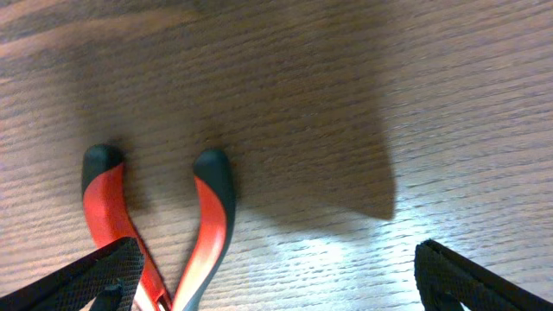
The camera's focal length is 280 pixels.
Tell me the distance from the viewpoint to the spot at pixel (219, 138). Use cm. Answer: ~10.5 cm
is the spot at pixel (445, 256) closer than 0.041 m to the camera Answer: No
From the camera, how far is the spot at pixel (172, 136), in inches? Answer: ~4.2 in
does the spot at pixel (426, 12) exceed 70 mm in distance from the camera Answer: Yes
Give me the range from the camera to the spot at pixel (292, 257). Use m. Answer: ~0.117 m
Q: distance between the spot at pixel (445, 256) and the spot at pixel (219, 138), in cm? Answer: ~8.2 cm
